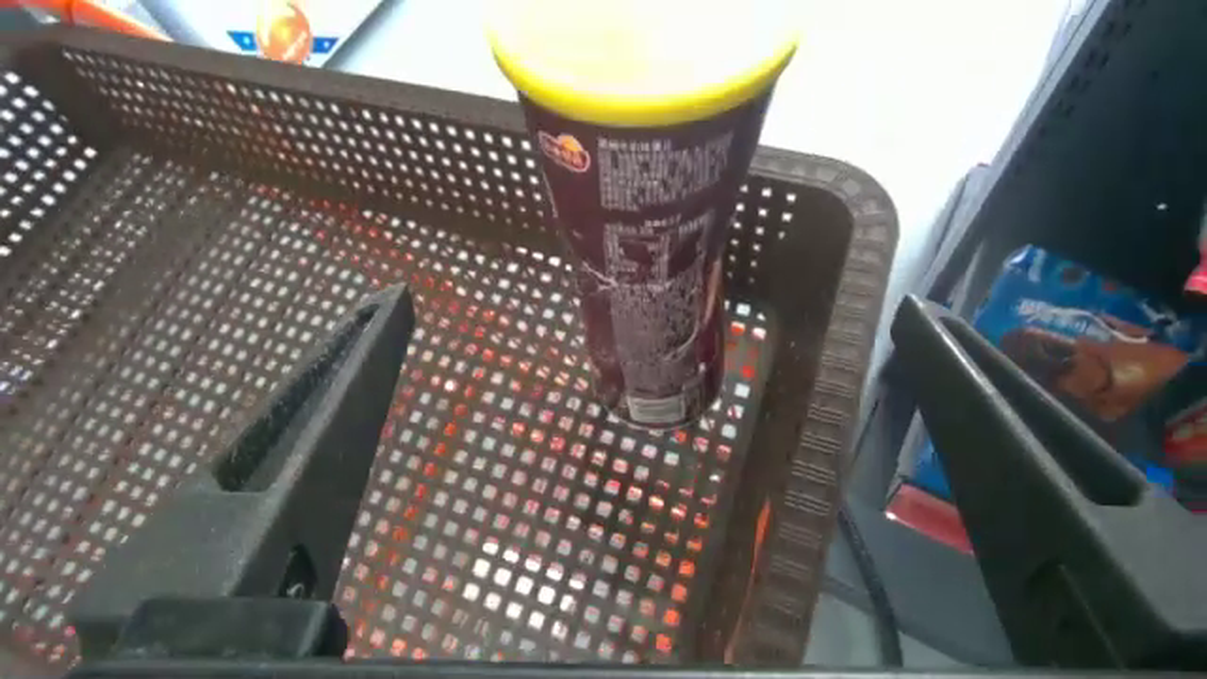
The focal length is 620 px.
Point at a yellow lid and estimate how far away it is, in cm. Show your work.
Pixel: (623, 63)
Opposite edges: (498, 63), (785, 63)
Size in pixels = 785 - 498 = 287 px
Physical size ≈ 6.6 cm
Depth = focal length · physical size / size in pixels = 620 · 6.6 / 287 = 14.3 cm
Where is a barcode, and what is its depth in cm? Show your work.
Pixel: (651, 412)
Opposite edges: (631, 410), (685, 408)
Size in pixels = √((685 - 631)² + (410 - 408)²) = 54 px
Physical size ≈ 2.5 cm
Depth = focal length · physical size / size in pixels = 620 · 2.5 / 54 = 28.7 cm
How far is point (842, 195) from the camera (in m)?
0.277
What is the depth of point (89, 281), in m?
0.400
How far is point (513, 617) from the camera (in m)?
0.285
